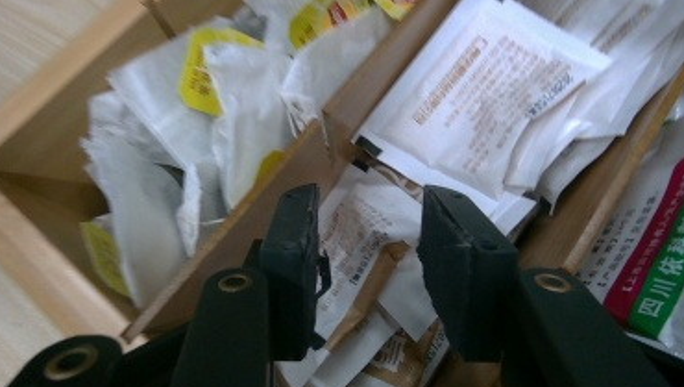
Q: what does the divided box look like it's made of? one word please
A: wood
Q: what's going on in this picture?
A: a black two-fingered gripper is hovering over a divided box filled with small packets, some white with brown print and others with yellow labels.
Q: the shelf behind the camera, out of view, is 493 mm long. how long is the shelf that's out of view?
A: the shelf is 493 mm long.
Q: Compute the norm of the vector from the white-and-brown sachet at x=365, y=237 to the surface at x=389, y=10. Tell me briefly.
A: My estimate is 8.2 cm.
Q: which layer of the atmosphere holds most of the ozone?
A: the stratosphere
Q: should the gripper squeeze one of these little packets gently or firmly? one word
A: gently
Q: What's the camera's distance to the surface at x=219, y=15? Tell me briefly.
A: It's 14.5 cm away.
